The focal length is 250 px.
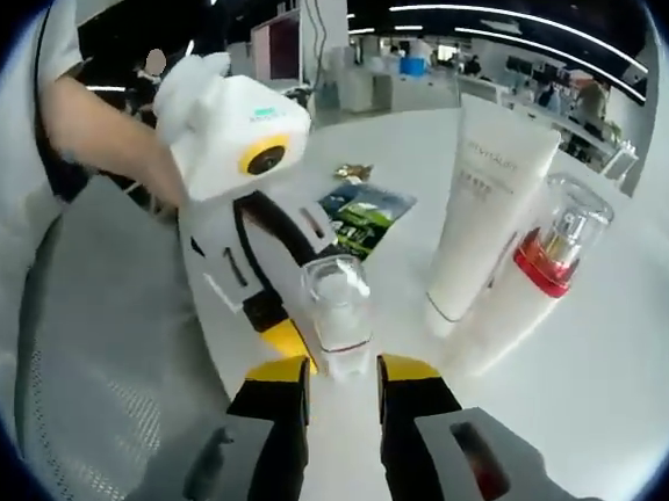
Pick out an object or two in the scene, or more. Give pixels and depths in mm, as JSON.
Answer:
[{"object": "flat green sachet", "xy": [365, 209], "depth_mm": 340}]

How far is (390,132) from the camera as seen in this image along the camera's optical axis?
59.7cm

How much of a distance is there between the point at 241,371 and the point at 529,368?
26.6 cm

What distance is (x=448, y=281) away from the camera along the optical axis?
0.160m

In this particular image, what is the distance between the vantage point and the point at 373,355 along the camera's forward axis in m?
0.194

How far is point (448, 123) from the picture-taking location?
686mm

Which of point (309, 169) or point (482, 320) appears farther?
point (309, 169)

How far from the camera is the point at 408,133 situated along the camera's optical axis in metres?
0.592

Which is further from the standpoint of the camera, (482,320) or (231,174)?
(482,320)

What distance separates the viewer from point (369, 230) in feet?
1.013

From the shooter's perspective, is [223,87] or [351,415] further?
[351,415]

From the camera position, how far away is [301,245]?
16.5 cm

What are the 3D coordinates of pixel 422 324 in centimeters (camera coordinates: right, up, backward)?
(8.1, -6.8, -21.0)

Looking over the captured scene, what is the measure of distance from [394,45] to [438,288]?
553.7cm

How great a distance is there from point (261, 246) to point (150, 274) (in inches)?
8.55

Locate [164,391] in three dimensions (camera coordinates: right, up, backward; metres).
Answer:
(-0.170, -0.139, -0.169)

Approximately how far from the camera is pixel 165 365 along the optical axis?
189 mm

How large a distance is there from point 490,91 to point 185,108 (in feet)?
6.624
